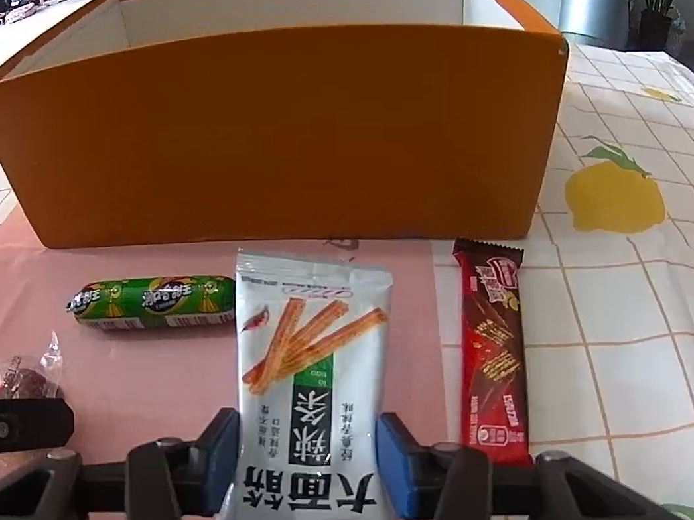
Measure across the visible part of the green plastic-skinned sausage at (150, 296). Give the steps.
Actual size: about 2.4 cm
Edges: (149, 277), (152, 329)
Size in pixels = sqrt((152 - 149)^2 + (329 - 277)^2) = 52 px
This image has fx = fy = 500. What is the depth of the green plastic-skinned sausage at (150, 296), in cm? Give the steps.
Distance from the camera = focal length * actual size / size in pixels = 500 * 2.4 / 52 = 23.1 cm
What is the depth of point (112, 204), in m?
0.248
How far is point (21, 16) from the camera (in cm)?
143.2
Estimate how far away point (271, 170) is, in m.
0.228
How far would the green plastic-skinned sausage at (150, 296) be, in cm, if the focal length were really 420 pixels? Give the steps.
Distance from the camera = focal length * actual size / size in pixels = 420 * 2.4 / 52 = 19.4 cm
